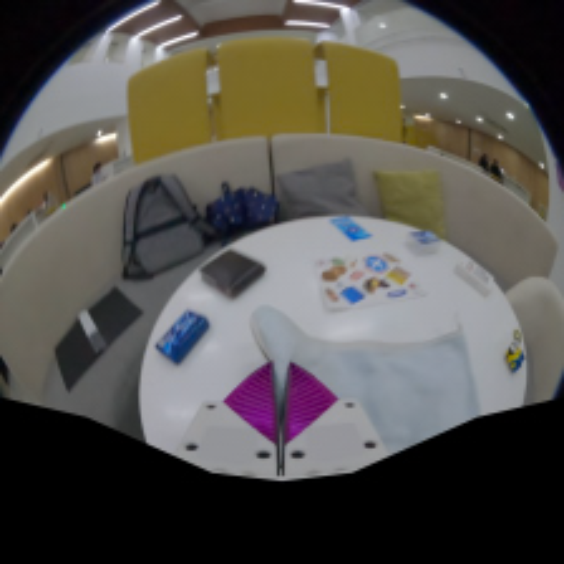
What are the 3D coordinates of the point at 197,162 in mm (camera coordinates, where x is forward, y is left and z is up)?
(954, 436, 611)

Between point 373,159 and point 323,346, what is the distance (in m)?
1.13

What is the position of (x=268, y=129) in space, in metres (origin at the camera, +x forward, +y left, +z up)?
(1.029, 0.080, 0.856)

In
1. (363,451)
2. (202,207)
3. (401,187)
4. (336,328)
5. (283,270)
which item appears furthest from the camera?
(202,207)

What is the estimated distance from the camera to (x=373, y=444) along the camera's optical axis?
0.07 metres

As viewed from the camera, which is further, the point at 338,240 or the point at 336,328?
the point at 338,240

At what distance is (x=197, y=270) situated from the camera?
18.79 inches

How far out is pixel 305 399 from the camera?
4.16 inches

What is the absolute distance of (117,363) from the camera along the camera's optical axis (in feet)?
1.73

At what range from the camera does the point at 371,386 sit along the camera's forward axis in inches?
9.49

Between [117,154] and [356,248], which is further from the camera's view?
[117,154]

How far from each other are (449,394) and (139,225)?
1.17 m

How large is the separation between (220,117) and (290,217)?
87.8cm

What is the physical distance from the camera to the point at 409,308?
0.36 metres

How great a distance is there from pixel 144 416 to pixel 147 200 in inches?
37.36

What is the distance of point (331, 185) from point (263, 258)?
726mm

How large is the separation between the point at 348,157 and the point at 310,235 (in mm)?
786

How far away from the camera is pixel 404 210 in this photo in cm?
99.5

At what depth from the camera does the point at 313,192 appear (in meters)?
1.01

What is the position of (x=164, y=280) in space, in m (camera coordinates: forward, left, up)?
(0.840, 0.496, 0.002)

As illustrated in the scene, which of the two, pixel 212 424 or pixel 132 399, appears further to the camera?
pixel 132 399

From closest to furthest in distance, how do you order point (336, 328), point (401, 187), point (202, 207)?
1. point (336, 328)
2. point (401, 187)
3. point (202, 207)

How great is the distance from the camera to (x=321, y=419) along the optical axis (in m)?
0.09
